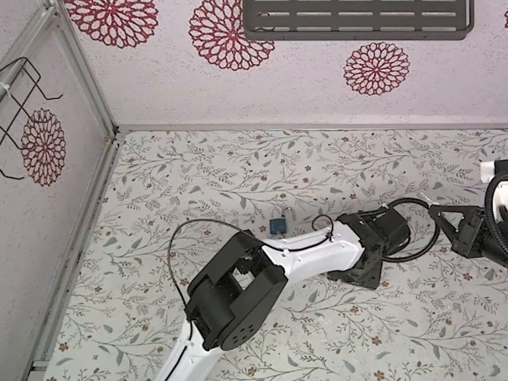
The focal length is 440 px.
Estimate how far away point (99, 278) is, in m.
0.949
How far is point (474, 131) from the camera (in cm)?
123.6
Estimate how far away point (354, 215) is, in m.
0.727
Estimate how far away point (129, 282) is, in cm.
94.6
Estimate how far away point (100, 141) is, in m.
1.260
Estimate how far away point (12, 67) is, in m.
0.823
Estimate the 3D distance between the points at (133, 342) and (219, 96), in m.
0.645
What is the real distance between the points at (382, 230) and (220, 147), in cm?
57.9
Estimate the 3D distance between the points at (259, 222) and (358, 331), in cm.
33.1
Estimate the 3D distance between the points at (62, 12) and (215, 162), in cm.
48.4
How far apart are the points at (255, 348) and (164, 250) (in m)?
0.307
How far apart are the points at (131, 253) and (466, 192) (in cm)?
80.5
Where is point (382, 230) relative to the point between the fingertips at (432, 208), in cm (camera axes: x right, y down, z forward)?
-6.9, 4.4, 5.9
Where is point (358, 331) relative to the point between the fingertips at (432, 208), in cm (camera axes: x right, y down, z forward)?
-9.6, 25.9, 16.9
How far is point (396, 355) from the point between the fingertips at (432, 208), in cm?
33.0
